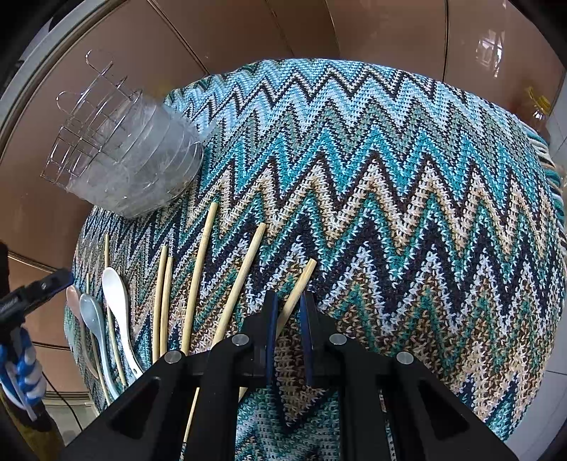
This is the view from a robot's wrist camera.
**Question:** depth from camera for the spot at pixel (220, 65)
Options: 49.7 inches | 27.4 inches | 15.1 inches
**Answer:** 15.1 inches

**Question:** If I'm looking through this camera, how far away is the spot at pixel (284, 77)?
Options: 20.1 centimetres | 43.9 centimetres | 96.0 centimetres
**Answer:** 20.1 centimetres

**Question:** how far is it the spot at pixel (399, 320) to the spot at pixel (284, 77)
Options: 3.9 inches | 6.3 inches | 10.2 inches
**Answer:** 10.2 inches

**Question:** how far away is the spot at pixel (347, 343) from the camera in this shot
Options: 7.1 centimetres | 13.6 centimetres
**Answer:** 7.1 centimetres

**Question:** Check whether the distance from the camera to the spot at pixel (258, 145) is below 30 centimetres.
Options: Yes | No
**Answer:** Yes

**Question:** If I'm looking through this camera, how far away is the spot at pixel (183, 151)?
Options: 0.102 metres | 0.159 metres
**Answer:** 0.159 metres

